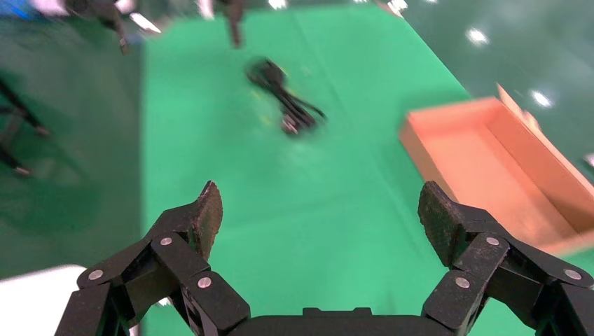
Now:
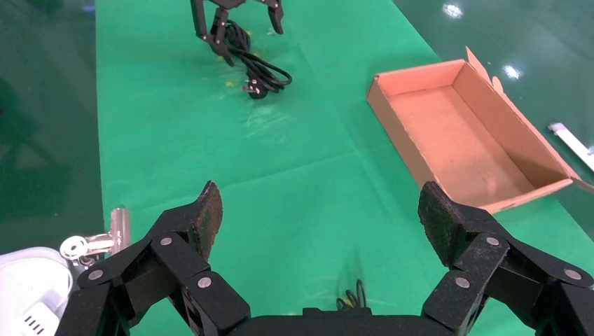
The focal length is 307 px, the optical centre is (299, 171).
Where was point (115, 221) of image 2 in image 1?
hidden
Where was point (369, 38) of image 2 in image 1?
[400, 75]
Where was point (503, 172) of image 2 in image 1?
[542, 216]
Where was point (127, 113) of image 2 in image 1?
[170, 146]
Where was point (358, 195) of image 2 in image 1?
[390, 235]
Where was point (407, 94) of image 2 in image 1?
[439, 133]
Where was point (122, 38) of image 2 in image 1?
[168, 74]
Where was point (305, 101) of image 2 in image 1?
[337, 138]
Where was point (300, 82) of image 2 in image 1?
[334, 121]
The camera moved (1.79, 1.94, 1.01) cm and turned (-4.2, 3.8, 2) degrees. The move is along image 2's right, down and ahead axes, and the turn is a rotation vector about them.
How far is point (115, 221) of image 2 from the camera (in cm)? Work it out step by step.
In image 1: hidden, so can't triangulate
Estimated depth: about 34.4 cm
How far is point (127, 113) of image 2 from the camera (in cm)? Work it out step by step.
In image 1: (170, 146)
Lens distortion: small
Corrected for the turn = (170, 146) rotated by (4.2, -3.8, -2) degrees = (143, 127)
Shift in x = 143 - 127 = 16 px
Pixels from centre = 143 - 299 = -156 px
Depth = (focal length * move right - pixels from centre * move ahead) / shift = (307 * 1.79 - (-156) * 1.01) / 16 = (549.53 - (-157.56)) / 16 = 707.09 / 16 = 44.2 cm
